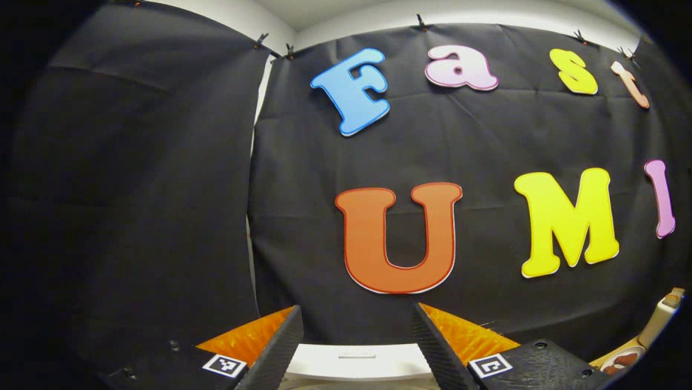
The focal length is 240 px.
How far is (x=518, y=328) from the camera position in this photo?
372 millimetres

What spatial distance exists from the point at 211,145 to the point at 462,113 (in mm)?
708

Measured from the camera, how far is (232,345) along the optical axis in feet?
0.27

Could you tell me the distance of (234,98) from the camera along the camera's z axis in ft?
2.19

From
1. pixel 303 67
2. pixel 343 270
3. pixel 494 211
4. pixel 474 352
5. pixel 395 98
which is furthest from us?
pixel 303 67

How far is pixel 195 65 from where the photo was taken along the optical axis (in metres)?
0.53

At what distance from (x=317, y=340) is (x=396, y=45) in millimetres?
1090

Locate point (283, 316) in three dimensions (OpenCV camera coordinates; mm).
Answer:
(-41, 86, 128)

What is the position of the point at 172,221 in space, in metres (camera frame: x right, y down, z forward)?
(-0.436, 0.068, 0.471)

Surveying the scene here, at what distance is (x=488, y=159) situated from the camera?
0.51 m

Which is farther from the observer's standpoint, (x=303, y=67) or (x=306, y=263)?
(x=303, y=67)

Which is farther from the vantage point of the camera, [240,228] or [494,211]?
[240,228]

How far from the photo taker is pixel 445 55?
0.59 metres

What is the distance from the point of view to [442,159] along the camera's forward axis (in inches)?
21.76

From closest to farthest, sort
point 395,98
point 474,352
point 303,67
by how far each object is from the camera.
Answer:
point 474,352 < point 395,98 < point 303,67

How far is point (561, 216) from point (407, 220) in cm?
40.4

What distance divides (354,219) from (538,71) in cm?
78.5

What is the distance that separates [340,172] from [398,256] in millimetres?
294

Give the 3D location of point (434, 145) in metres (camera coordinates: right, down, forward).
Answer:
(0.225, -0.147, 0.569)

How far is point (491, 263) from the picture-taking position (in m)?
0.45

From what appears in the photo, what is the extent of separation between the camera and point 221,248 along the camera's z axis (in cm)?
56.1

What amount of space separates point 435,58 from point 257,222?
2.615 ft

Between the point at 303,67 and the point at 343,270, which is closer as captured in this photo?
the point at 343,270
